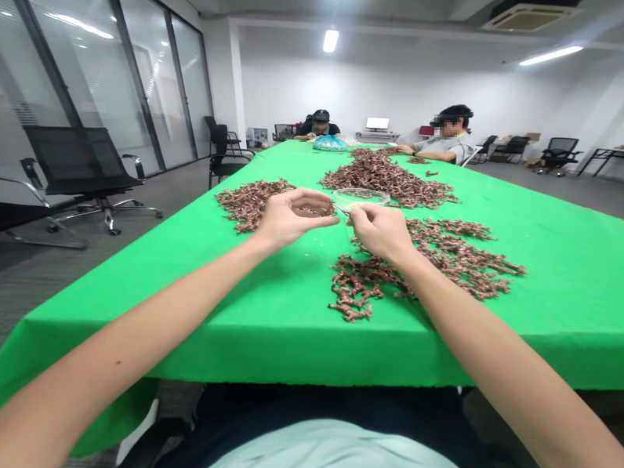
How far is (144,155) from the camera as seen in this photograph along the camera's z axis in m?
3.586

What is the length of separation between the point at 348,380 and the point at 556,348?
0.872 ft

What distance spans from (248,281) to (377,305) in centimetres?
18.0

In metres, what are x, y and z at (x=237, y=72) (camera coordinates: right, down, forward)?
(-1.287, -3.714, 3.995)

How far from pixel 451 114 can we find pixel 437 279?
2.107 m

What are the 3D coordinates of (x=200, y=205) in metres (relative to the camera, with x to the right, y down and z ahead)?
(-0.280, -0.097, 0.619)

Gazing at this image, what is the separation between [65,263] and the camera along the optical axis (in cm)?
150.2

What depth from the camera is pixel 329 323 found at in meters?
0.307

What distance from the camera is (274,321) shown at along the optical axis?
0.307m

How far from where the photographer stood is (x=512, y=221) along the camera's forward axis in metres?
0.638

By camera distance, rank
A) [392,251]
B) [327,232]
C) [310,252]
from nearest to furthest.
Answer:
[392,251] < [310,252] < [327,232]

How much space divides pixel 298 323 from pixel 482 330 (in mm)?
193

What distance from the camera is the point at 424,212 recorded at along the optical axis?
26.20 inches

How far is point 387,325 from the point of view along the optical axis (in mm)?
307

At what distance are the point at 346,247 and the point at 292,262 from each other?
0.116 meters

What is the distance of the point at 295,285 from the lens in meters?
0.356

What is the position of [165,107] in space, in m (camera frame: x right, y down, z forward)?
(-3.402, -3.899, 5.466)

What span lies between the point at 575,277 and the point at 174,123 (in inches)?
281.63

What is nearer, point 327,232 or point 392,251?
point 392,251

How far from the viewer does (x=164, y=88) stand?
5206mm

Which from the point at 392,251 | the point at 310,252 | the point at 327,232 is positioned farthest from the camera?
the point at 327,232
